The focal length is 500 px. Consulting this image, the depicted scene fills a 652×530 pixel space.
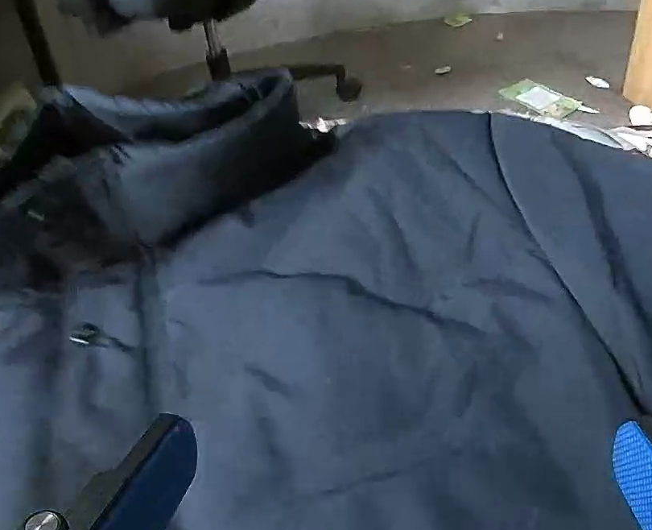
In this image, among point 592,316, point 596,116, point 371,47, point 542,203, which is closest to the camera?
point 592,316

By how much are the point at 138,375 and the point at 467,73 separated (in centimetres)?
141.4

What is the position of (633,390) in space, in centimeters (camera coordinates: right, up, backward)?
(11.4, -4.8, -15.5)

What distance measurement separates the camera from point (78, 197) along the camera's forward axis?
0.740ft

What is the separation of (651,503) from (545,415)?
87mm

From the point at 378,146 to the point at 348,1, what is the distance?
5.204 ft

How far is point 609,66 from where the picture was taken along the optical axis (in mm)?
1343

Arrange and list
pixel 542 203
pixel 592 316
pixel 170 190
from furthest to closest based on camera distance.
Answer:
pixel 170 190, pixel 542 203, pixel 592 316

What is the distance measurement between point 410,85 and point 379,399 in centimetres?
132.4

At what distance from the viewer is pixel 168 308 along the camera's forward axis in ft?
0.753

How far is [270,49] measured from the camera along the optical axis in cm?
165.8

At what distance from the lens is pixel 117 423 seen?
19.0 cm

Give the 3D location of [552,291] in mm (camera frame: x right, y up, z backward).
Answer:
(92, -11, -185)

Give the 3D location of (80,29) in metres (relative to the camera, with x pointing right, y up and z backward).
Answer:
(-0.878, 0.804, -1.418)

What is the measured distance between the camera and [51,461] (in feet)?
0.578

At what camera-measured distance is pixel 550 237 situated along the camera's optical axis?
0.640 feet

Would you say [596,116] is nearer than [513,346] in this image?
No

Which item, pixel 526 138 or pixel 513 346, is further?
pixel 526 138

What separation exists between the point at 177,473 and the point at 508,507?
0.366 ft

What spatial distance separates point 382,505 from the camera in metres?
0.154

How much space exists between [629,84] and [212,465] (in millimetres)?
1478

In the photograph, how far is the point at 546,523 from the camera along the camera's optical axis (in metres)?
0.139

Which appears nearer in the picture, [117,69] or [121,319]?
[121,319]
